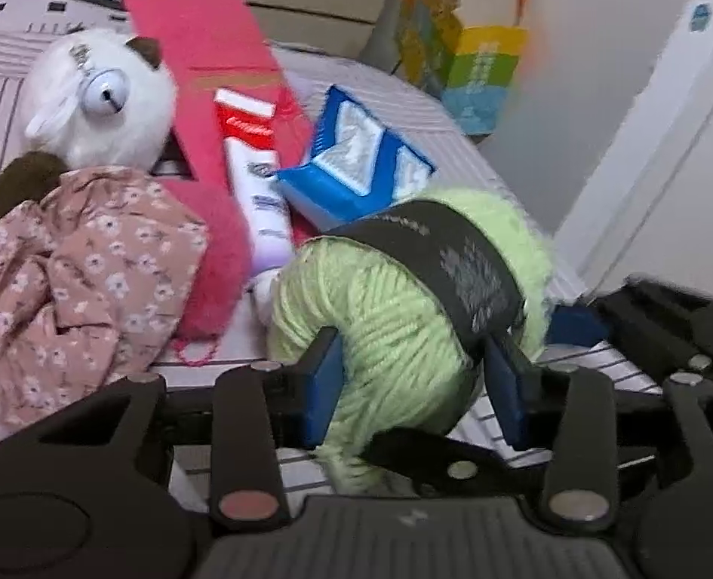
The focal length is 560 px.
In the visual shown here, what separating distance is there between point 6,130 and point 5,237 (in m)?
0.143

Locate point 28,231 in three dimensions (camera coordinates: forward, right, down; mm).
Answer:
(141, -94, -13)

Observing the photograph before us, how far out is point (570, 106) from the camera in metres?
0.665

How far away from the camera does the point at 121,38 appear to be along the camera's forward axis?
0.717ft

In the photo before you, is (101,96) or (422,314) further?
(101,96)

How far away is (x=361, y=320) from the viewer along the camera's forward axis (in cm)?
15.2

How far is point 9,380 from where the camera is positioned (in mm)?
134

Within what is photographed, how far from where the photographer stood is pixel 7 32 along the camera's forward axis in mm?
304

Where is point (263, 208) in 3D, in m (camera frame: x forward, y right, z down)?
(0.238, -0.040, -0.034)

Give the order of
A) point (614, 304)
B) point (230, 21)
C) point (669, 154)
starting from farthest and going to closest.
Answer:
point (669, 154) → point (230, 21) → point (614, 304)

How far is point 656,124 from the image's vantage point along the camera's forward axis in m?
0.606

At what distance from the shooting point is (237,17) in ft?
1.018

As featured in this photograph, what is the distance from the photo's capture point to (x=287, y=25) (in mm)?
1013

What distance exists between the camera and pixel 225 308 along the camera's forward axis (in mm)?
197

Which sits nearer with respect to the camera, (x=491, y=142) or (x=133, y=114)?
(x=133, y=114)

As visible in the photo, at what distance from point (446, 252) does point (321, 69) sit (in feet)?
1.095

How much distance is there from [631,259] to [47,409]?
820 millimetres

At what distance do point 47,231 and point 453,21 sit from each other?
64.3 cm

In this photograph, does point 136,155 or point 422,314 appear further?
point 136,155

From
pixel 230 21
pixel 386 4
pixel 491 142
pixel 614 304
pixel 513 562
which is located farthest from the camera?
pixel 386 4

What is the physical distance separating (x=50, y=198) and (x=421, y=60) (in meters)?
0.721

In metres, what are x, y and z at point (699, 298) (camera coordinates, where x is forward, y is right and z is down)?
(0.201, 0.140, 0.008)

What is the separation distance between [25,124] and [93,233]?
0.084 m
